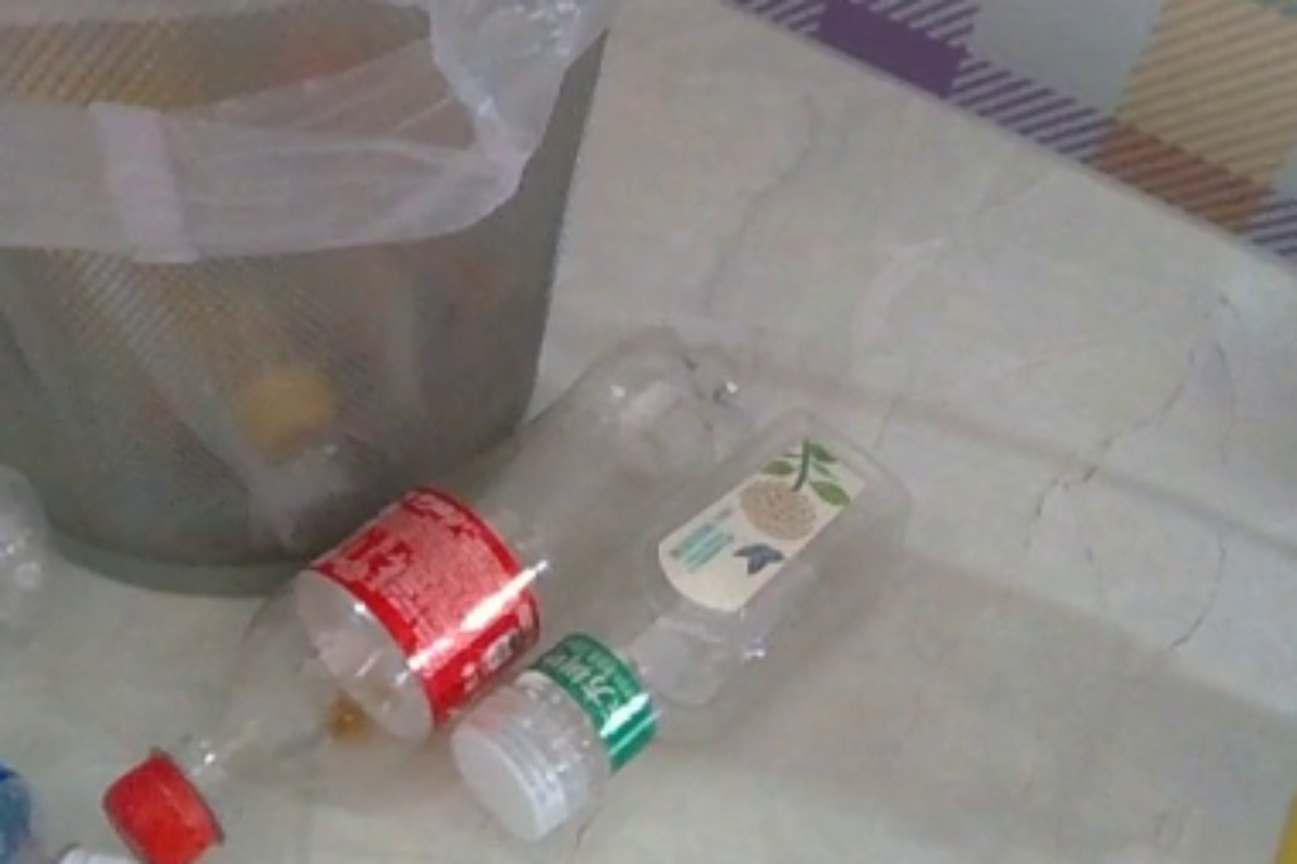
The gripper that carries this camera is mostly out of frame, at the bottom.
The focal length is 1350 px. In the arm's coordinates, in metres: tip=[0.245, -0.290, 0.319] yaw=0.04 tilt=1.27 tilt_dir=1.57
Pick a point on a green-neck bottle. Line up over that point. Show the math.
Green-neck bottle: pixel (715, 565)
Spot straight below the gripper: below the picture
Offset right in the picture ≈ 0.061 m
Offset up in the picture ≈ 0.205 m
Picture right, in the arm's axes = (cos(yaw), sin(yaw)) = (cos(0.04), sin(0.04)) = (0.999, 0.040)
Picture up, in the arm's axes = (-sin(yaw), cos(yaw)) = (-0.040, 0.999)
Move = offset right * picture right + offset up * picture up = 0.061 * (0.999, 0.040) + 0.205 * (-0.040, 0.999) = (0.053, 0.207) m
Goal = tip + move = (0.245, -0.290) + (0.053, 0.207) = (0.298, -0.083) m
Distance to move = sqrt(0.053^2 + 0.207^2) = 0.214 m
Lined up to begin with (within 0.02 m)? 0.214 >= 0.02, so no
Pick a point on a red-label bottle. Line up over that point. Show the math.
Red-label bottle: pixel (414, 609)
Spot straight below the gripper: below the picture
Offset right in the picture ≈ -0.027 m
Offset up in the picture ≈ 0.183 m
Picture right, in the arm's axes = (cos(yaw), sin(yaw)) = (cos(0.04), sin(0.04)) = (0.999, 0.040)
Picture up, in the arm's axes = (-sin(yaw), cos(yaw)) = (-0.040, 0.999)
Move = offset right * picture right + offset up * picture up = -0.027 * (0.999, 0.040) + 0.183 * (-0.040, 0.999) = (-0.034, 0.182) m
Goal = tip + move = (0.245, -0.290) + (-0.034, 0.182) = (0.211, -0.108) m
Distance to move = sqrt((-0.034)^2 + 0.182^2) = 0.185 m
Lined up to begin with (within 0.02 m)? 0.185 >= 0.02, so no
